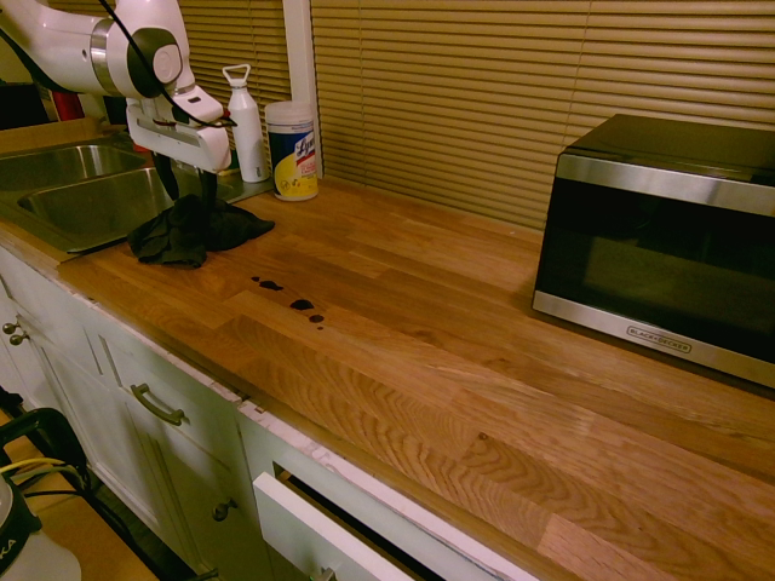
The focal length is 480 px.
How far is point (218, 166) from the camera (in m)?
0.77
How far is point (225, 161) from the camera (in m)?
0.78
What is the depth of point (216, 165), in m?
0.76
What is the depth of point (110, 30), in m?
0.59
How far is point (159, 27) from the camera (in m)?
0.63
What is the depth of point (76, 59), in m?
0.60
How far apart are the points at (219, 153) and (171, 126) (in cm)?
8.5
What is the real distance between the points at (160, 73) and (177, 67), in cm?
4.1
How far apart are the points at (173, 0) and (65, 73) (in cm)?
17.8
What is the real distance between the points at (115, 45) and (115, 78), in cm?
3.9
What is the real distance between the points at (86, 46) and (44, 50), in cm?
5.4
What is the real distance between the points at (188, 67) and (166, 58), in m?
0.09
